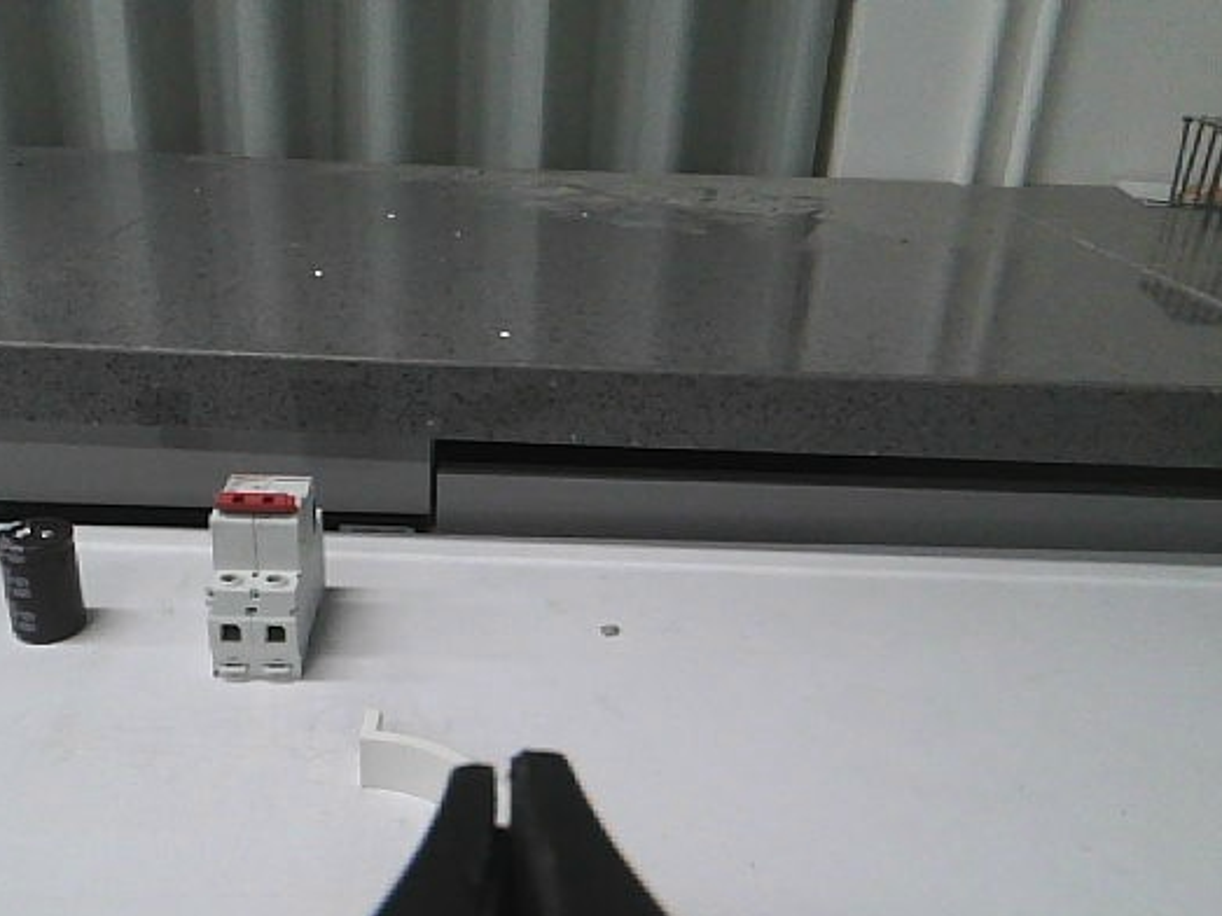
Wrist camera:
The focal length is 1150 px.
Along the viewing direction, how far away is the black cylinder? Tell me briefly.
Its depth is about 47.1 centimetres.
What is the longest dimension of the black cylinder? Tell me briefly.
close to 5.2 centimetres
